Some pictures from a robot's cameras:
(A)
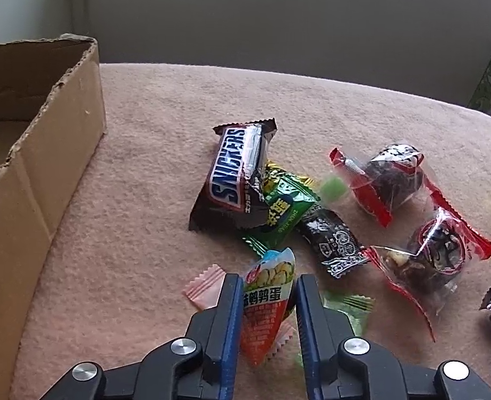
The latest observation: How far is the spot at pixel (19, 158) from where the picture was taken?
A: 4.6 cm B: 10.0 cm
B
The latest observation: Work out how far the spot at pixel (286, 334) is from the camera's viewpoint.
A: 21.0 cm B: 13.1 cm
B
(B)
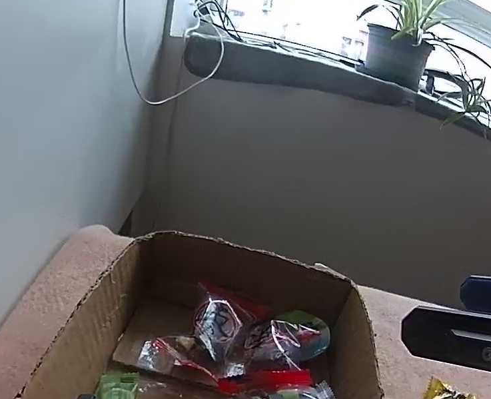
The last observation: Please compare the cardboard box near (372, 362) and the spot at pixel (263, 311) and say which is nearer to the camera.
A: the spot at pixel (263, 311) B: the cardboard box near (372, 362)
B
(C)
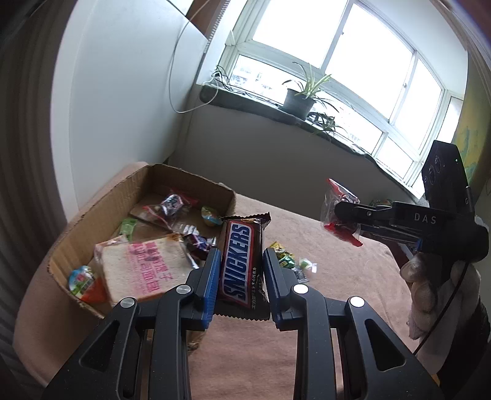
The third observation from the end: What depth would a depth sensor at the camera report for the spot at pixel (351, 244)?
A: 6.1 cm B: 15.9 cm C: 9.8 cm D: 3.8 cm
B
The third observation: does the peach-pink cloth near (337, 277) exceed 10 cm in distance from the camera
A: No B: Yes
B
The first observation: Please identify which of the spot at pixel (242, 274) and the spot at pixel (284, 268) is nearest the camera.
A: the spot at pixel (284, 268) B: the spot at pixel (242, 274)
A
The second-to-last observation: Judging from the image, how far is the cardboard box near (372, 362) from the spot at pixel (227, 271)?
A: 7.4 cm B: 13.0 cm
B
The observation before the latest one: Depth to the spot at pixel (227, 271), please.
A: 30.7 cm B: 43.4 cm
A
